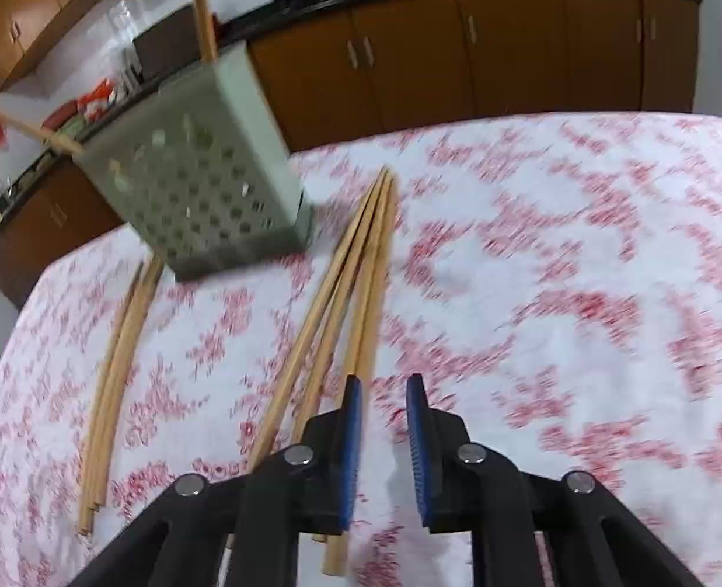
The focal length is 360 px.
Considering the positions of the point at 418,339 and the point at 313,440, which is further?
the point at 418,339

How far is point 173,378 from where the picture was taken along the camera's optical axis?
0.211 metres

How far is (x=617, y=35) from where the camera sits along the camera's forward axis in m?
0.845

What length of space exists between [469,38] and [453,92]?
23.1cm

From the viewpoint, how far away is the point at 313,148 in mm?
1380

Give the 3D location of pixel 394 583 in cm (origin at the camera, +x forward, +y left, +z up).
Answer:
(10.7, -1.1, -11.5)

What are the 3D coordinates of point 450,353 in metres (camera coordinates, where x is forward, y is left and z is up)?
(0.168, -0.043, -0.029)

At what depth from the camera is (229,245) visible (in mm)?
247

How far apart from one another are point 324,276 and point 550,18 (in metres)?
1.377

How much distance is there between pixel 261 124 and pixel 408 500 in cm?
22.0

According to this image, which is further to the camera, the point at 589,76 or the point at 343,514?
the point at 589,76

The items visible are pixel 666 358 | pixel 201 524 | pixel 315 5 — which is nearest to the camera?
pixel 201 524

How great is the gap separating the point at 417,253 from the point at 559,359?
0.354 feet

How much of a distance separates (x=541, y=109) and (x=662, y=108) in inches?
26.13

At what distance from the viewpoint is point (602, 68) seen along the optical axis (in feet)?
3.212

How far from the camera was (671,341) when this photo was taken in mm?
129

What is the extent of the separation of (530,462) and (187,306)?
9.77 inches

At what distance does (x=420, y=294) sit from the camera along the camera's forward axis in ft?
0.647

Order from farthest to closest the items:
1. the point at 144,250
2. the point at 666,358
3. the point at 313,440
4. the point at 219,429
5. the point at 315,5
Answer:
the point at 315,5, the point at 144,250, the point at 219,429, the point at 666,358, the point at 313,440

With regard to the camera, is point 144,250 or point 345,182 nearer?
point 345,182

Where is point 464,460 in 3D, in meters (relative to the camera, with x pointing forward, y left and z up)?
(0.073, -0.023, -0.038)

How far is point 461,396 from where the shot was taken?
0.502 feet

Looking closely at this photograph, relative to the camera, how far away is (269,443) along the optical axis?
16.4cm
